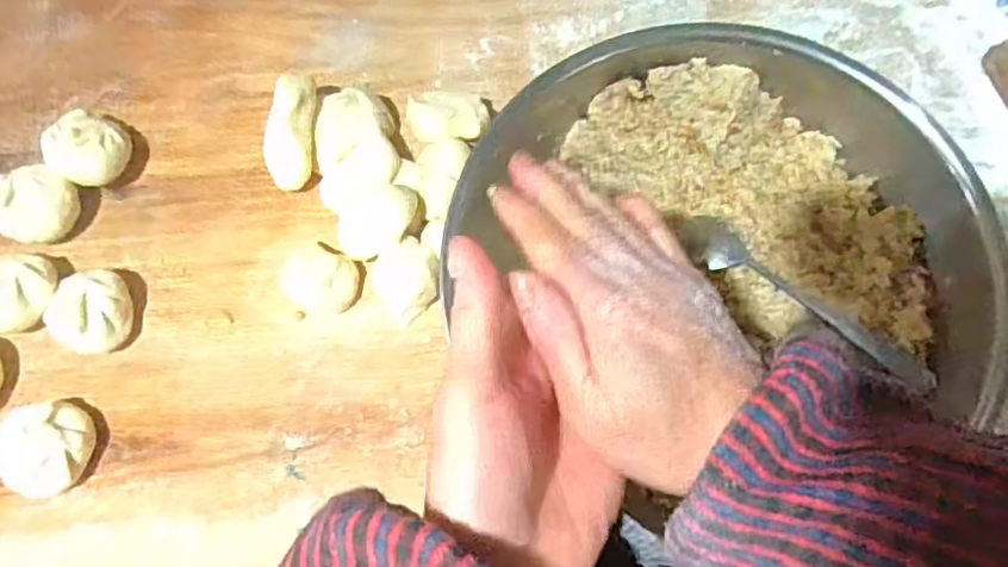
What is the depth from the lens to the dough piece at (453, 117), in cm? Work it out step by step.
Opposite edges: (405, 118), (490, 114)
Actual size across the line of sight ≈ 5.7 cm
Size in the image = √((490 − 405)² + (118 − 114)²) = 85 px
Focal length ≈ 700 px
Distance from the camera = focal length × actual size ÷ size in the image = 700 × 5.7 ÷ 85 = 46.9 cm
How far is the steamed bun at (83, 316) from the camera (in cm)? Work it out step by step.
Opposite edges: (42, 315), (134, 315)
Actual size across the line of sight ≈ 5.7 cm
Size in the image = 134 − 42 = 92 px
Distance from the camera = focal length × actual size ÷ size in the image = 700 × 5.7 ÷ 92 = 43.4 cm
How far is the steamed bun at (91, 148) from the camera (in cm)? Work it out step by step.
Opposite edges: (40, 147), (133, 147)
Actual size across the line of sight ≈ 6.1 cm
Size in the image = 133 − 40 = 93 px
Distance from the camera = focal length × actual size ÷ size in the image = 700 × 6.1 ÷ 93 = 45.9 cm
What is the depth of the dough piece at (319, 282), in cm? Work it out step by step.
Opposite edges: (278, 278), (360, 278)
Actual size across the line of sight ≈ 5.2 cm
Size in the image = 360 − 278 = 82 px
Distance from the camera = focal length × actual size ÷ size in the image = 700 × 5.2 ÷ 82 = 44.4 cm
